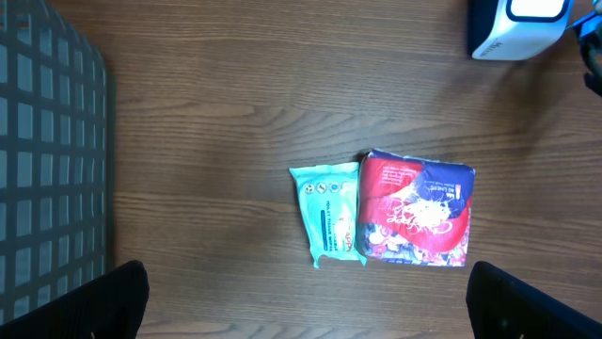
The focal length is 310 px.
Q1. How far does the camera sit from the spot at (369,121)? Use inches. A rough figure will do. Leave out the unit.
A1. 16

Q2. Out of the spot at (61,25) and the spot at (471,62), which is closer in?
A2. spot at (61,25)

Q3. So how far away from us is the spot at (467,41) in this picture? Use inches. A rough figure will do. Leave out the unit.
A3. 16

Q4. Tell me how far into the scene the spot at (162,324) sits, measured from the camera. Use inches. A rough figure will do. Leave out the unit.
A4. 15

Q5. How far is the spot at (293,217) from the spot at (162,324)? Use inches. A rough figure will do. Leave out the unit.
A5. 9

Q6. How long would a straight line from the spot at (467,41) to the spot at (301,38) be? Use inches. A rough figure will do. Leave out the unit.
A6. 9

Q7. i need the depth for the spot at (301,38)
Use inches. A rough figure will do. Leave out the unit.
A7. 16

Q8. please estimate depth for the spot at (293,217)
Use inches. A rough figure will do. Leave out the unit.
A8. 16

